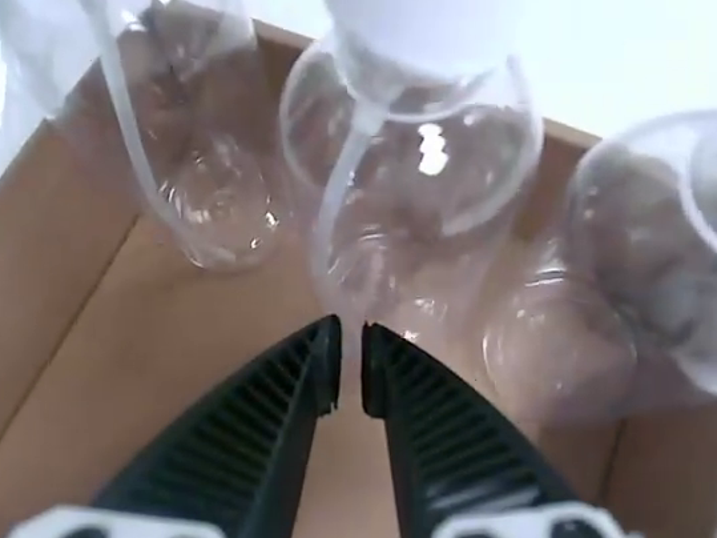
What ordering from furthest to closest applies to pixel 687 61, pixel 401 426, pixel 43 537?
pixel 687 61
pixel 401 426
pixel 43 537

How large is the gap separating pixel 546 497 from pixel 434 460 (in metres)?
0.018

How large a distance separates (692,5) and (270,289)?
9.26 inches

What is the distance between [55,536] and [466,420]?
0.064 m

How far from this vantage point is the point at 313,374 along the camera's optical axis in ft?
0.413

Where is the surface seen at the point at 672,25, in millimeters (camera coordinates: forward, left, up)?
(273, -144, 112)

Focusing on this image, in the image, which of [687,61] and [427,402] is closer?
[427,402]

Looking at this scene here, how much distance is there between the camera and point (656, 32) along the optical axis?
0.271 meters

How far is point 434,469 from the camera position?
0.307 feet

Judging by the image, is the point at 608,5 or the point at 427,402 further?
the point at 608,5

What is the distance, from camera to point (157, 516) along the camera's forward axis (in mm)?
83

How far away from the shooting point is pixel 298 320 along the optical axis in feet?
0.758

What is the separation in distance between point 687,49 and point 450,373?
23.1 cm

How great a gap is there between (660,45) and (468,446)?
0.245 m

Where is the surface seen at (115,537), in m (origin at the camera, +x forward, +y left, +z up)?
(0.075, 0.030, -0.033)

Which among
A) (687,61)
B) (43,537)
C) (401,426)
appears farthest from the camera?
(687,61)

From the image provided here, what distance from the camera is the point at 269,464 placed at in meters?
0.096

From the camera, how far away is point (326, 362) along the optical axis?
131 millimetres

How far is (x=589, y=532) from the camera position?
0.254 feet

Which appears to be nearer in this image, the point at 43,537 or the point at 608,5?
the point at 43,537

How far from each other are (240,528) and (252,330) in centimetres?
15.0

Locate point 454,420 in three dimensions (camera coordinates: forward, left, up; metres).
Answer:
(0.104, -0.017, -0.026)

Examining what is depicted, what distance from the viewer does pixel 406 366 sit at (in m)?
0.121
